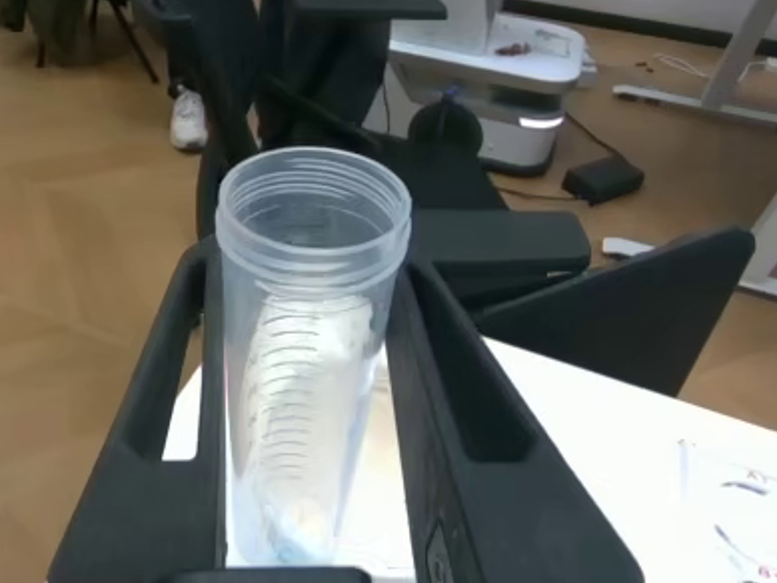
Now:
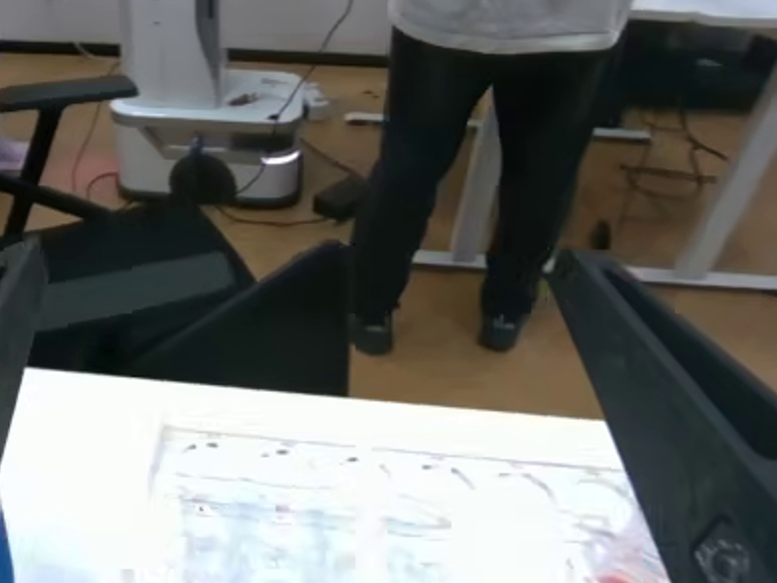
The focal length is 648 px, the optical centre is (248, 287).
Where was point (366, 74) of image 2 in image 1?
[642, 43]
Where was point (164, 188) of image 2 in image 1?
[402, 134]
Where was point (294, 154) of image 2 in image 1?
[557, 120]
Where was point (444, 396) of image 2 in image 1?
hidden
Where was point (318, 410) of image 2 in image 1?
out of view
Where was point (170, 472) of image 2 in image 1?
[703, 504]
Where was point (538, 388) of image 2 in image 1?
out of view
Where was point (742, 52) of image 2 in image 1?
out of view
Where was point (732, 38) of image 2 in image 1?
out of view
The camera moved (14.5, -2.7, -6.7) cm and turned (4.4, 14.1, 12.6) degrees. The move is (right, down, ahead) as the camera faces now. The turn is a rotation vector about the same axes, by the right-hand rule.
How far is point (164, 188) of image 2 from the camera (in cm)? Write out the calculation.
In image 1: (402, 134)
Lens distortion: small
Without the rotation = (402, 134) rotated by (-4.4, -14.1, -12.6) degrees = (210, 177)
Shift in x = 210 − 164 = 46 px
Pixels from centre = 210 − 248 = -38 px
Depth = (focal length × move right − pixels from centre × move ahead) / shift = (648 × 14.5 − (-38) × (-6.7)) / 46 = (9396 − 254.6) / 46 = 9141.4 / 46 = 198.7 cm
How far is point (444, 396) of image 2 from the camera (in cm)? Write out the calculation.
In image 1: hidden, so can't triangulate
Depth by eye ≈ 139.8 cm
